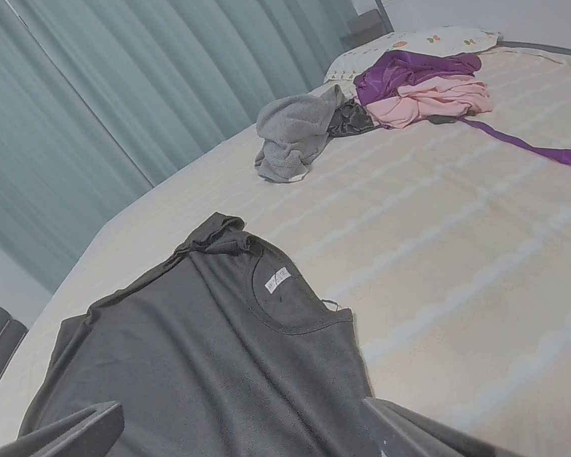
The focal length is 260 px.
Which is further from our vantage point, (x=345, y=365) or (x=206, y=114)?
(x=206, y=114)

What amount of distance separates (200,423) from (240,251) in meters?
0.229

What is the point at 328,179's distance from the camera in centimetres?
43.9

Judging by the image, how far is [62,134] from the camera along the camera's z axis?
1.325 metres

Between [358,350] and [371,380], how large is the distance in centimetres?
2.8

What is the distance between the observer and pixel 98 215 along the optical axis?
1.649 m

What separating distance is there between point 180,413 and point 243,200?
409mm

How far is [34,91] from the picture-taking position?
1.141 meters

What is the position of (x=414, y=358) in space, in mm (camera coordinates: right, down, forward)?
(97, 88, 168)

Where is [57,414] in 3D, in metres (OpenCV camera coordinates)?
(-0.347, 0.278, 0.237)

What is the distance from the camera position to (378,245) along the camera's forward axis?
276mm

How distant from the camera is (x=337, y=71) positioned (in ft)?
3.781

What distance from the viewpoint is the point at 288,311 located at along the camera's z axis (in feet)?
0.826

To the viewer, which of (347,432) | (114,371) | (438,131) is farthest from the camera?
(438,131)

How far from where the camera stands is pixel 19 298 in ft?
4.983

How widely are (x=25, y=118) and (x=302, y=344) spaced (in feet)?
7.143

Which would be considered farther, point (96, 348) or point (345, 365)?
point (96, 348)

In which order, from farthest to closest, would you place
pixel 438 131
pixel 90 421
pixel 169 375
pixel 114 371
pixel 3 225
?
pixel 3 225 → pixel 438 131 → pixel 114 371 → pixel 169 375 → pixel 90 421

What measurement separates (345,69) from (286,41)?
0.594 metres

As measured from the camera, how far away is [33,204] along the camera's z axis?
145.7 cm

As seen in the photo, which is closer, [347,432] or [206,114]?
[347,432]

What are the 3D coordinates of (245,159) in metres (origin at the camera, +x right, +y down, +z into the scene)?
(-0.118, -0.211, 0.788)

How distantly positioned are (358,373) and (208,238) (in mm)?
312
